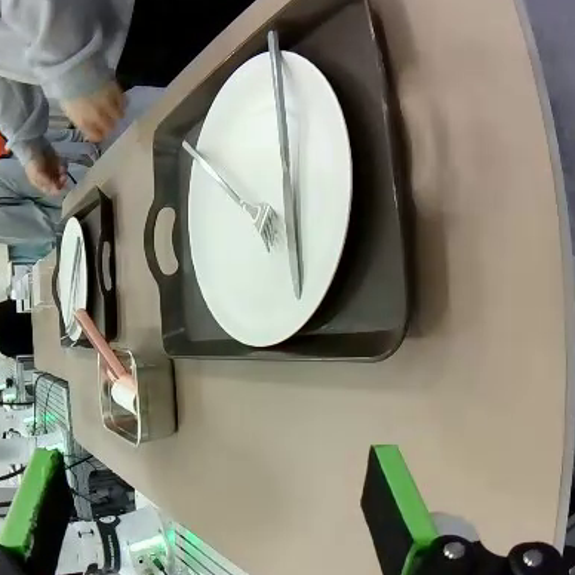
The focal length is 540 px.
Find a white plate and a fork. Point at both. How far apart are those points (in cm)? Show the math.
White plate: pixel (73, 240), depth ≈ 112.5 cm
Fork: pixel (261, 212), depth ≈ 46.9 cm
Offset across the image ≈ 37.4 cm
Depth offset = 112.5 - 46.9 = 65.6 cm
Distance = √(offset across the image² + depth offset²) = √(37.4² + 65.6²) = 75.5 cm
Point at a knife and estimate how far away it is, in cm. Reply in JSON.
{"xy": [291, 212], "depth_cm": 42.5}
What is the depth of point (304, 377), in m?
0.45
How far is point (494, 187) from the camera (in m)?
0.28
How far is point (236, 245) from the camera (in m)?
0.51
